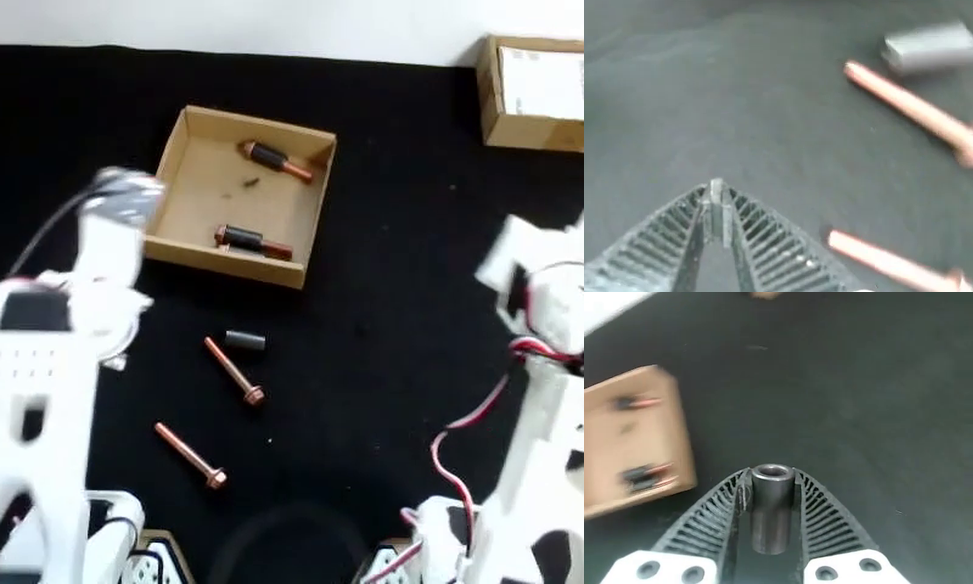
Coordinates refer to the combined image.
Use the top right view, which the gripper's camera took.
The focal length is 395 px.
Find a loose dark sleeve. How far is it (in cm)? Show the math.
Location: (930, 46)
Endpoints: (926, 26), (934, 70)
Apparent size = sqrt((934 - 926)^2 + (70 - 26)^2) = 45 px
True size: about 2.1 cm
Depth = focal length * true size / apparent size = 395 * 2.1 / 45 = 18.4 cm
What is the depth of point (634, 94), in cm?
21.0
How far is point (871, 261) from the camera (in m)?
0.208
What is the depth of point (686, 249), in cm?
9.4
